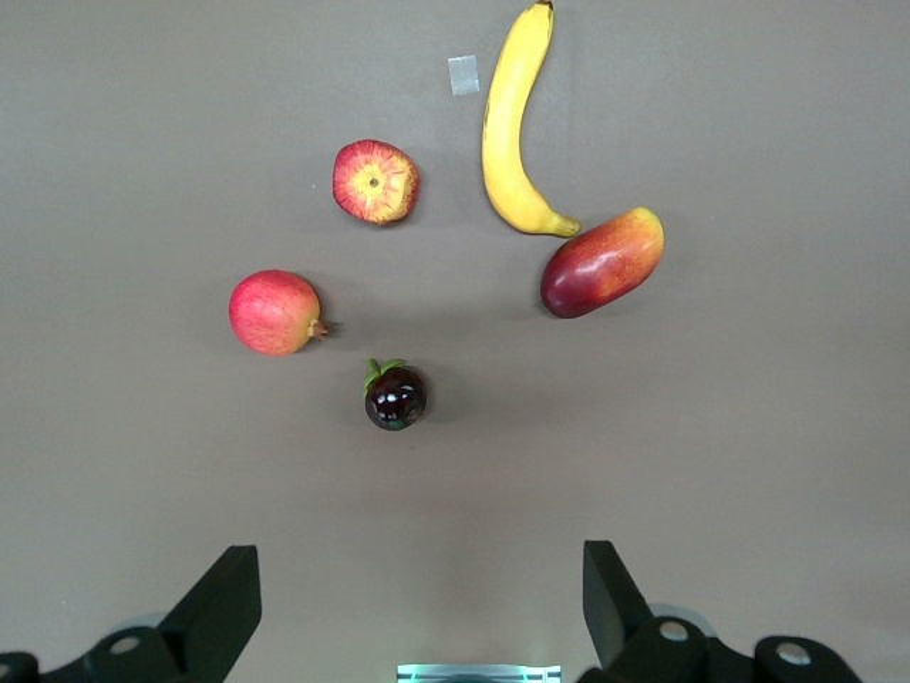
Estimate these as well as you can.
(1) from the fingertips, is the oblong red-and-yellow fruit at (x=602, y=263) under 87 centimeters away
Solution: yes
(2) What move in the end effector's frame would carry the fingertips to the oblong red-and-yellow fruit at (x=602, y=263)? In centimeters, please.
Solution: It's 13.0 centimeters right, 10.6 centimeters up and 31.0 centimeters forward in the gripper's frame.
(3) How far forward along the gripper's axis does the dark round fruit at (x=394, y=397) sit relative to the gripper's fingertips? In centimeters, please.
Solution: I'd say 34.0 centimeters.
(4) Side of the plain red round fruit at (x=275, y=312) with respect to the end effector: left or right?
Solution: Confirmed: left.
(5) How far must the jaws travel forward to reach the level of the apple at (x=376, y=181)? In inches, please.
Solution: 11.6 inches along the approach axis.
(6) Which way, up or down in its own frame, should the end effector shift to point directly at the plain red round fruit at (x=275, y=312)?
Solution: For pointing at the plain red round fruit at (x=275, y=312), the required vertical shift in the gripper's own frame is up.
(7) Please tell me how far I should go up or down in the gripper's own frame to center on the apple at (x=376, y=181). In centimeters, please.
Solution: The up/down move of the end effector in its own frame that lines it up with the apple at (x=376, y=181) is 17.1 centimeters up.
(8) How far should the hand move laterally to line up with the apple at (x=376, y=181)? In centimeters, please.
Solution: From here, 5.7 centimeters left.
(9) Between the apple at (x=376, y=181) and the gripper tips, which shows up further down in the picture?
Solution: The gripper tips are further down in the picture.
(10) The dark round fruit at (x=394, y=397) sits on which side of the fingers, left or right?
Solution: left
